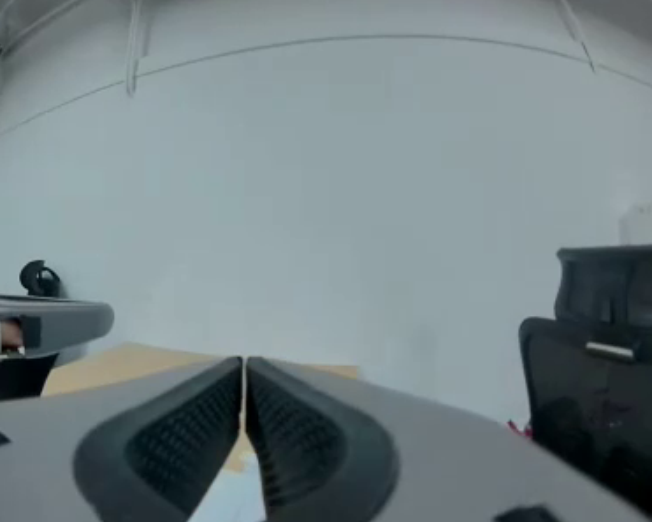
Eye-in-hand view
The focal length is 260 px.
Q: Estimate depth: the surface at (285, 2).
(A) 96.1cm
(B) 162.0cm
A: (A)
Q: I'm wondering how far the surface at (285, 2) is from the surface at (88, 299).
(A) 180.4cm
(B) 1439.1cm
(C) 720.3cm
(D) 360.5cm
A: (A)
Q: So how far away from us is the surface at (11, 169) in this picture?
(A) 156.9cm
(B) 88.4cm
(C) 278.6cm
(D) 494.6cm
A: (B)
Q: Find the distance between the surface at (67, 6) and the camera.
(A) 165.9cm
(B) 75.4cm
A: (B)
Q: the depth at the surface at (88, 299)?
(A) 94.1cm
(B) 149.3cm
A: (A)
